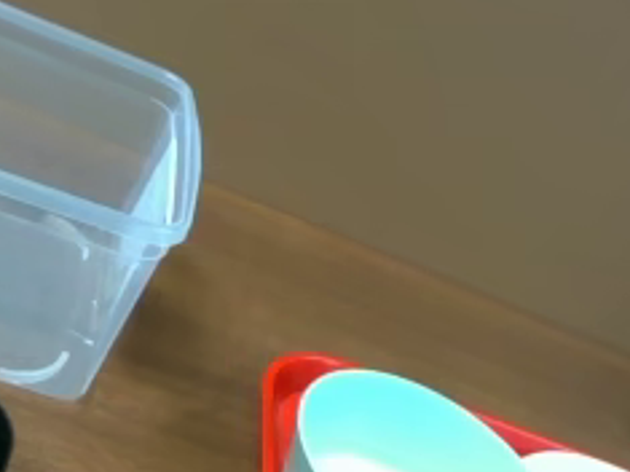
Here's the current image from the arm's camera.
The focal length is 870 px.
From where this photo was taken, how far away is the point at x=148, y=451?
Approx. 0.36 m
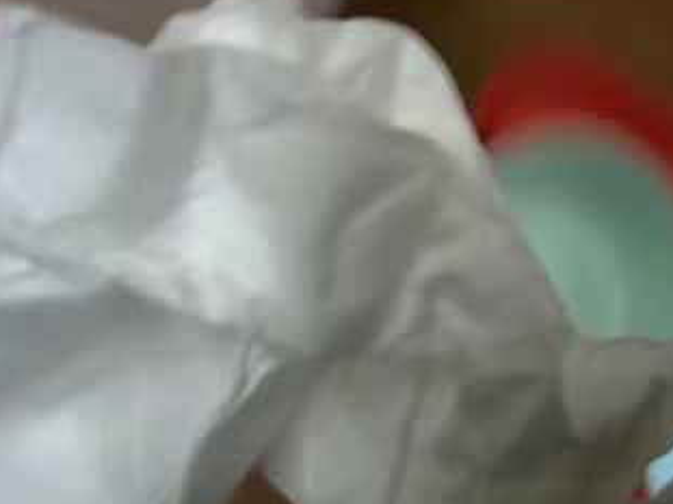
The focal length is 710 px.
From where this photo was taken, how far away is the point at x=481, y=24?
Approx. 0.30 m
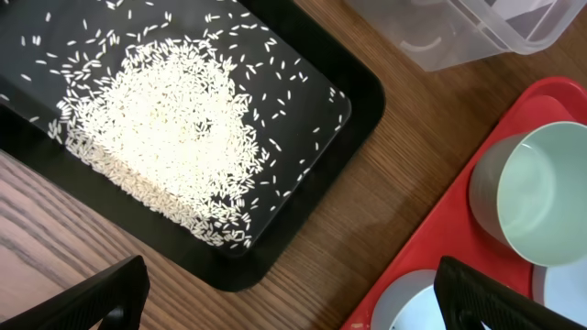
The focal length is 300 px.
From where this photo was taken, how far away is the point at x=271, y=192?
Approx. 0.24 m
